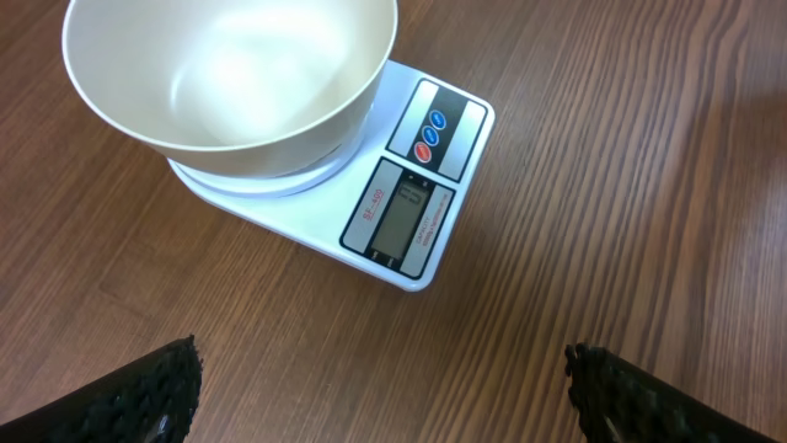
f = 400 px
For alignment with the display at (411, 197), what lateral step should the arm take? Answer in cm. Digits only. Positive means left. -1.1
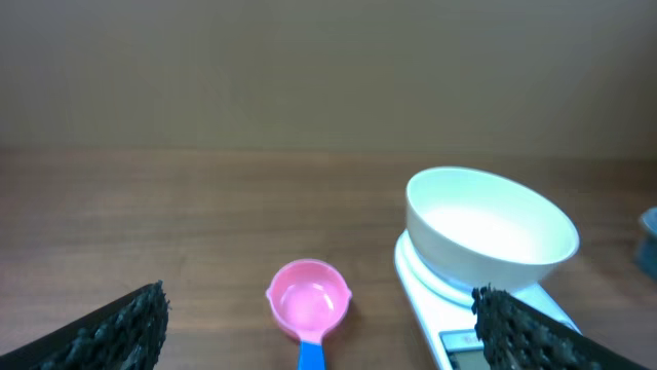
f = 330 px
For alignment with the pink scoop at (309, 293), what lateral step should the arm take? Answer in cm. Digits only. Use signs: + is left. +2.0
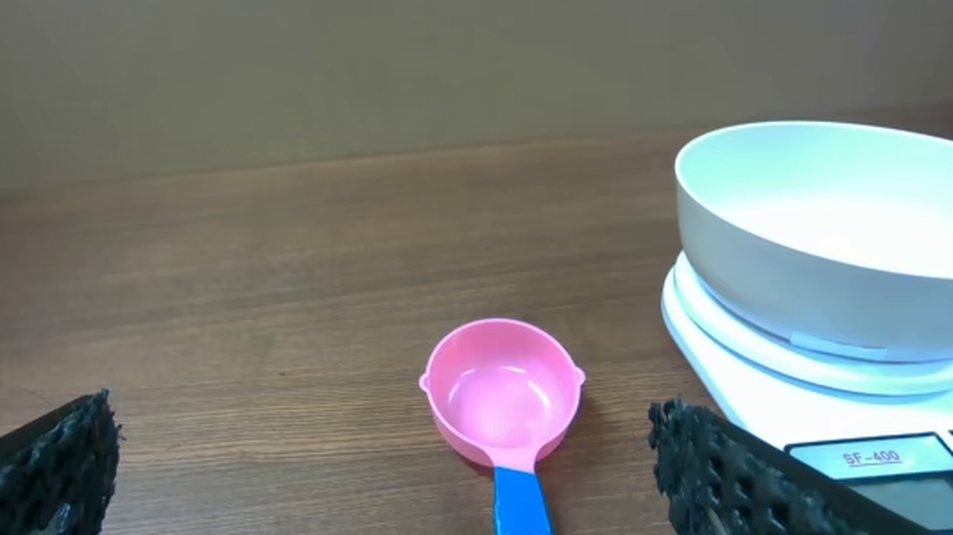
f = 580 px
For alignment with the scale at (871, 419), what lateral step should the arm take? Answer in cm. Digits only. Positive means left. -21.3
